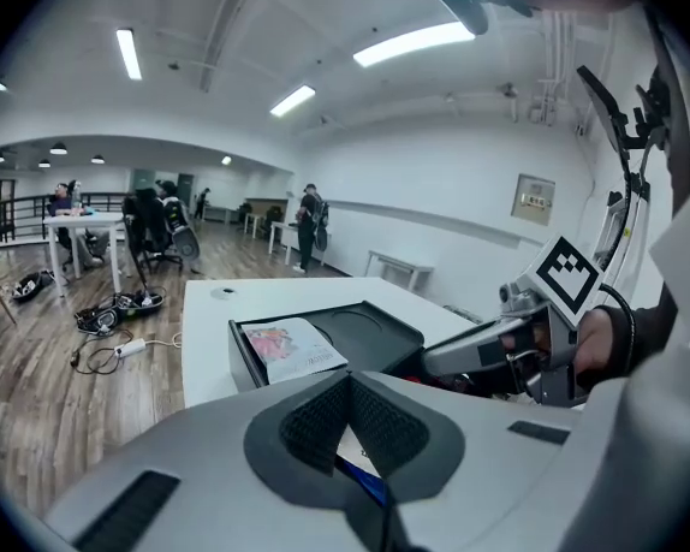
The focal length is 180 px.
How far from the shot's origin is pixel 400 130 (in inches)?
96.49

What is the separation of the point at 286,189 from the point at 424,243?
3.74m

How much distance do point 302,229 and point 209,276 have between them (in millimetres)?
1601

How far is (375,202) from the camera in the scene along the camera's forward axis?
2.92m

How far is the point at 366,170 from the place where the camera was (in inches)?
117.26

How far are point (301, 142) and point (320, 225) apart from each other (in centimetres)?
270.4

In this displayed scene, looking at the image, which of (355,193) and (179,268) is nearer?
(179,268)

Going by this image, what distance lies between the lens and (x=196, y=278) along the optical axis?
187.6cm

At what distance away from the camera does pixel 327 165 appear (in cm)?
359.1

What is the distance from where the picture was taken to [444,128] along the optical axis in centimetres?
201.0

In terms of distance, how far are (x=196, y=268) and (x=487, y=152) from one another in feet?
13.60

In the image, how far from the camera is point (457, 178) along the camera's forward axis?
6.643ft

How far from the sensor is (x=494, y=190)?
1732mm

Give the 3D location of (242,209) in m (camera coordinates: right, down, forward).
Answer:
(-3.094, -2.015, 4.922)

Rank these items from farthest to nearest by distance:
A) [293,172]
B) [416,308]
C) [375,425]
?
[293,172] → [416,308] → [375,425]

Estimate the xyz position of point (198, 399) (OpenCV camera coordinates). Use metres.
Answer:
(-0.169, 0.141, 0.150)

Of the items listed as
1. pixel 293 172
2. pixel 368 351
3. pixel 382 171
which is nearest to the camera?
pixel 368 351

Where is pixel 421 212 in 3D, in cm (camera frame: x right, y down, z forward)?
(108.9, -91.9, 242.5)

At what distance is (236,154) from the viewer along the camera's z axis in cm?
308.2

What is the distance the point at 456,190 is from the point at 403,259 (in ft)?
3.85

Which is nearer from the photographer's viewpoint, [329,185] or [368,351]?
[368,351]

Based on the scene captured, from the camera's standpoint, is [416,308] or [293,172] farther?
[293,172]

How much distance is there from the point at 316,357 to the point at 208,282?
1.370 feet
